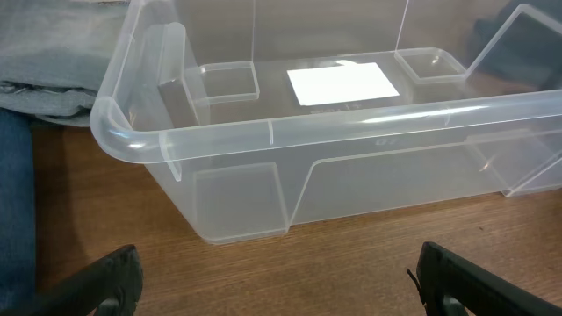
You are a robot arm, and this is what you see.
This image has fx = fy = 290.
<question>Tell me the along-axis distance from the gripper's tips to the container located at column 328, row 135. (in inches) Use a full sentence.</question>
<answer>The forward distance from the fingertips along the tool axis to the container is 3 inches.</answer>
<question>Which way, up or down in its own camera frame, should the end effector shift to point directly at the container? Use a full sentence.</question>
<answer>For the fingers to point right at the container, the wrist-cam view says move up.</answer>
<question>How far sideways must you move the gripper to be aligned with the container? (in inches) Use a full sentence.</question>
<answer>The left-right offset of the container with respect to the end effector is 1 inch right.</answer>
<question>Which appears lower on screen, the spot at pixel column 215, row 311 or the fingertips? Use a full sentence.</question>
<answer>In the shot, the spot at pixel column 215, row 311 appears lower than the fingertips.</answer>
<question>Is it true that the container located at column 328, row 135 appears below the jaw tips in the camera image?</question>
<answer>No.</answer>
